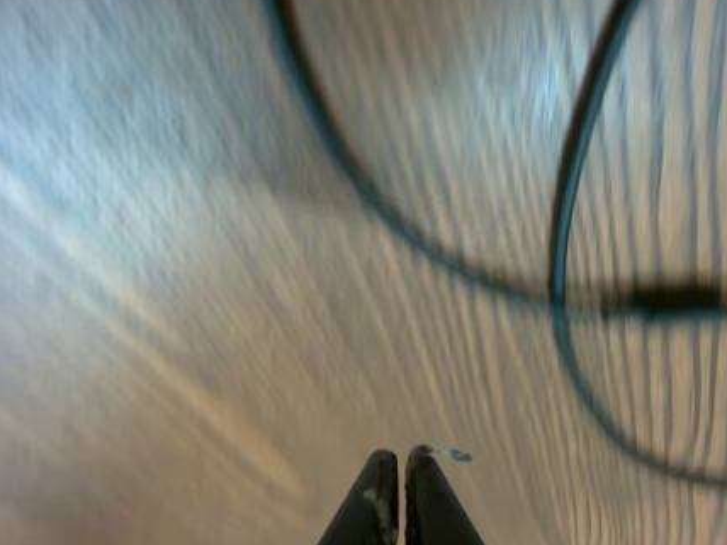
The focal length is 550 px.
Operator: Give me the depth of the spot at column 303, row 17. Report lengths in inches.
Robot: about 4.4 in
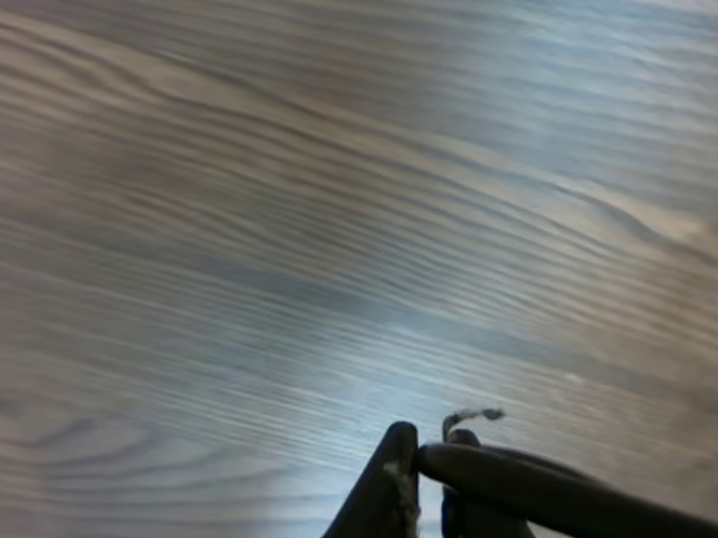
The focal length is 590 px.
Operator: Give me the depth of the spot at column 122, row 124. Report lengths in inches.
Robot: about 9.2 in
